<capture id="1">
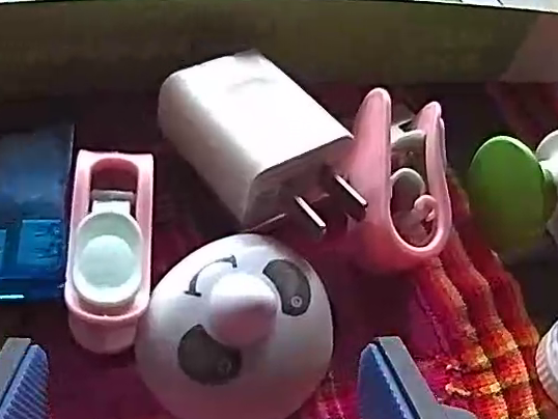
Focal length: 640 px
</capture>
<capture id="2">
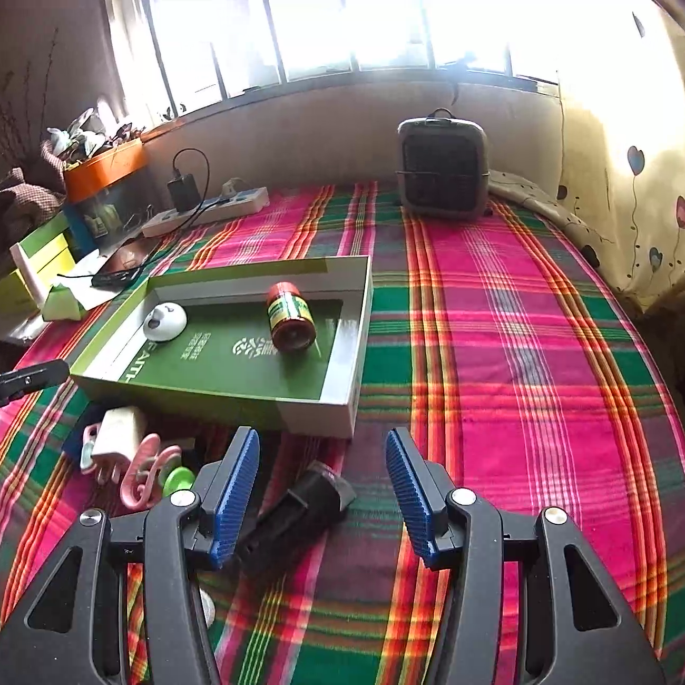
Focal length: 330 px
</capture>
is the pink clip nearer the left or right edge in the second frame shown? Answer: Left.
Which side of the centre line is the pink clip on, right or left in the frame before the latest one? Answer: Right.
